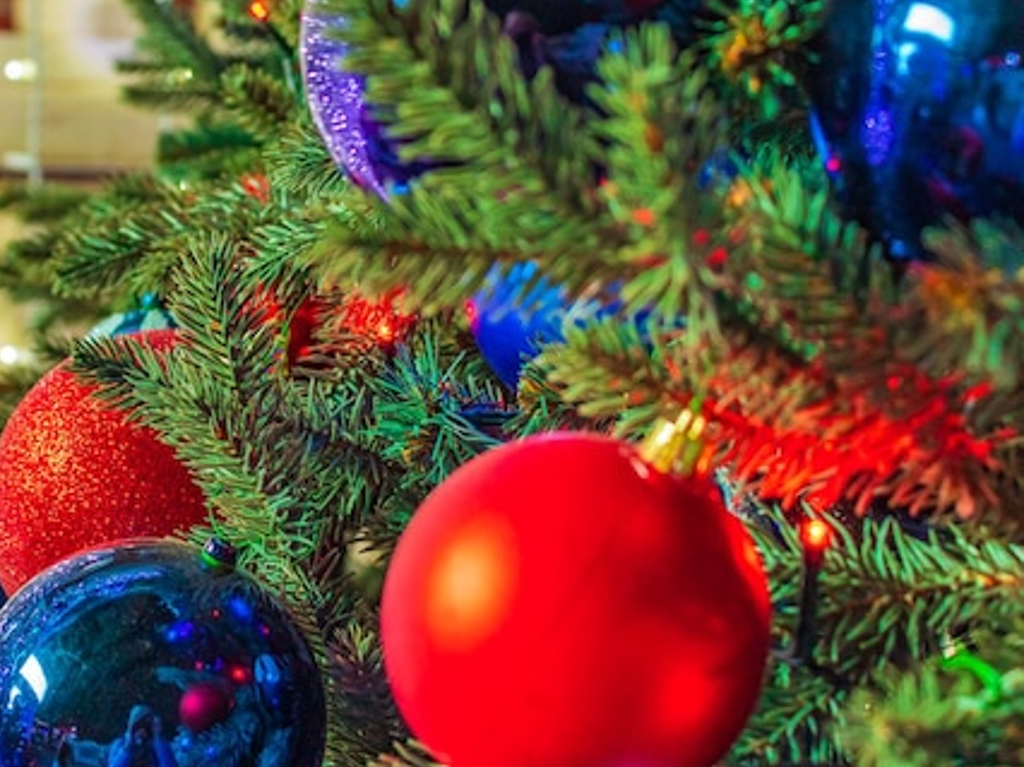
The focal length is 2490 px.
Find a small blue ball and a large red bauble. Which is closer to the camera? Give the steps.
Small blue ball: pixel (522, 318), depth ≈ 66.5 cm
Large red bauble: pixel (80, 477), depth ≈ 77.5 cm
Depths: 66.5 < 77.5
Closer to the camera: small blue ball
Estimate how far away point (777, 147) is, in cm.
65.1
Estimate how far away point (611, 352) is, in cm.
58.7
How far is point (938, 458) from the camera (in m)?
0.561
